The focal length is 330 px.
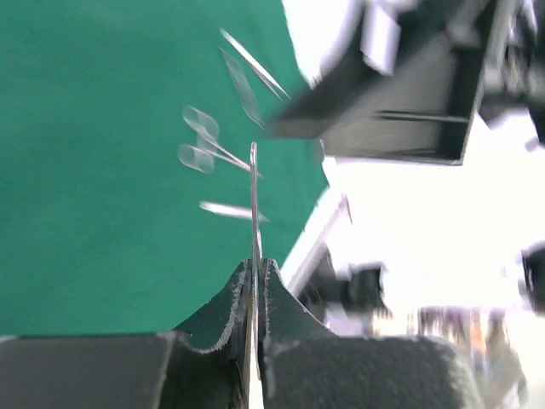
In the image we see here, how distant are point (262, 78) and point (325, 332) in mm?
479

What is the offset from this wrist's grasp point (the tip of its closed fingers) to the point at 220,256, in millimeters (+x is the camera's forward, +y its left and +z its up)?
(253, 61, -35)

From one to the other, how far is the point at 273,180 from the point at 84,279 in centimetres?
31.6

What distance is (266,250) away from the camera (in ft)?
1.620

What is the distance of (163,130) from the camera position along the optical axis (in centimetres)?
32.7

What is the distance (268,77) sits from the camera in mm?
511

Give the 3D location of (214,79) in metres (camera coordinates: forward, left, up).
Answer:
(0.398, 0.077, 0.153)

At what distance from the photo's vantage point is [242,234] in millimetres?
441

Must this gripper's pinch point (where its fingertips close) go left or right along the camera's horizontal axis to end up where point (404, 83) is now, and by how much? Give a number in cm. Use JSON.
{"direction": "right", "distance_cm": 6.9}

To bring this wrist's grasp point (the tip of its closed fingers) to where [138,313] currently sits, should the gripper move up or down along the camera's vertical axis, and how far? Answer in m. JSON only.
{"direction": "down", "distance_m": 0.070}

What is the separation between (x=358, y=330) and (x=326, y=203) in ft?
1.114

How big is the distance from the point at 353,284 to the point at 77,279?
436 millimetres

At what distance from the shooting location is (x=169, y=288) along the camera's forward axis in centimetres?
32.8

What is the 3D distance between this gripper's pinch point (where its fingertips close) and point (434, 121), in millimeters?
113

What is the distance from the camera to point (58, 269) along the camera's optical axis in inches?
9.33

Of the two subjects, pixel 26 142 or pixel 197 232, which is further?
pixel 197 232

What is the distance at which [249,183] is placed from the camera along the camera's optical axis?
458 mm

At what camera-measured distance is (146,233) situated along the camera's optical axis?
1.005 ft

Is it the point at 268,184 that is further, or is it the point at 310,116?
the point at 268,184

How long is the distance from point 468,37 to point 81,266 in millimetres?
287

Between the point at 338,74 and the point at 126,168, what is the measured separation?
195 mm

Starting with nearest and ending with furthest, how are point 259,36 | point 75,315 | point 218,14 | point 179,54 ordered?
point 75,315, point 179,54, point 218,14, point 259,36

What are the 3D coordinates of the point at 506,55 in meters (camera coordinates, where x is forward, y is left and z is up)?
(0.200, -0.139, 0.092)

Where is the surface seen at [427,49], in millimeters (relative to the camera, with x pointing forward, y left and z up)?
(152, -69, 73)

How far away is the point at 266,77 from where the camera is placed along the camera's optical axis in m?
0.506

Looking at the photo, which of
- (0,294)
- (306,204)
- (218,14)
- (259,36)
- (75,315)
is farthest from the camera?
(306,204)
